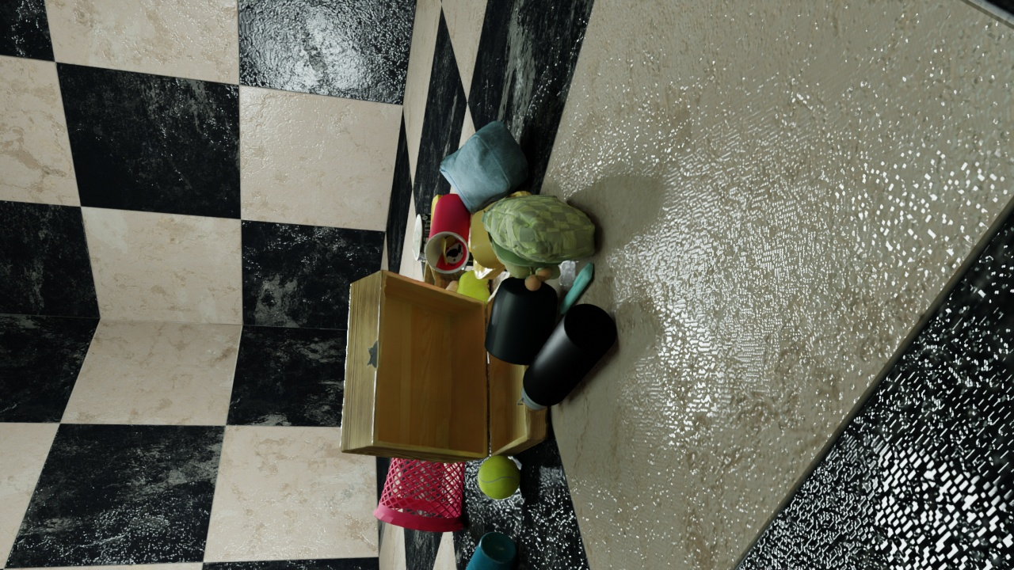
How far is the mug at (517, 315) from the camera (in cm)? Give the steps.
Edges: (523, 279), (508, 363)
Actual size across the view ≈ 11.5 cm
Size in pixels = sqrt((523 - 508)^2 + (363 - 279)^2) = 85 px
Focal length ≈ 730 px
Depth = focal length * actual size / size in pixels = 730 * 11.5 / 85 = 98.8 cm
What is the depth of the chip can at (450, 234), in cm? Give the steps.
Edges: (448, 193), (446, 275)
Actual size across the view ≈ 13.9 cm
Size in pixels = sqrt((448 - 446)^2 + (275 - 193)^2) = 82 px
Depth = focal length * actual size / size in pixels = 730 * 13.9 / 82 = 123.7 cm
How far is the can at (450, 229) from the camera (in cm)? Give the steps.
Edges: (449, 193), (446, 274)
Actual size across the view ≈ 16.1 cm
Size in pixels = sqrt((449 - 446)^2 + (274 - 193)^2) = 81 px
Depth = focal length * actual size / size in pixels = 730 * 16.1 / 81 = 145.1 cm
